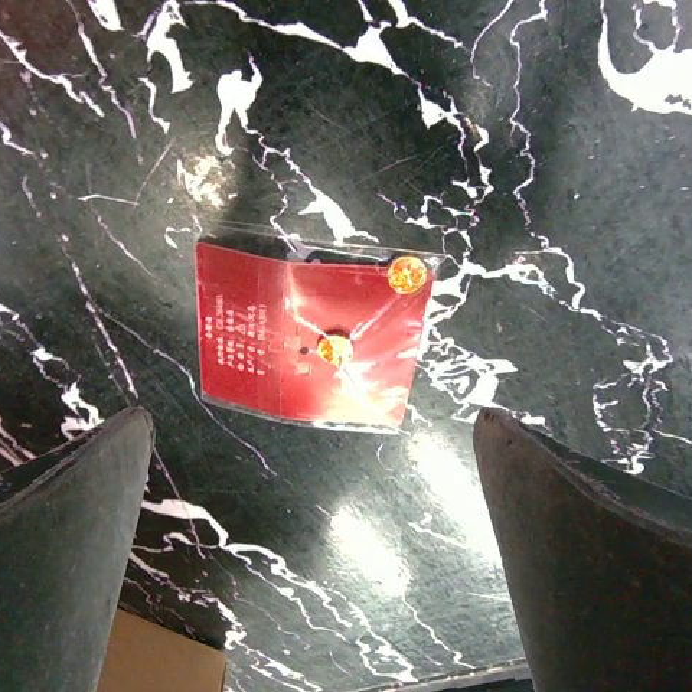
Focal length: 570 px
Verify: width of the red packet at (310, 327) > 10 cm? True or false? False.
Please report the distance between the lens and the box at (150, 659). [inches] It's about 11 in away.
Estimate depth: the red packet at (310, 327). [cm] Somewhere near 17 cm.
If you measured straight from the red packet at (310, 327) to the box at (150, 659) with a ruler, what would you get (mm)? Just about 215 mm.
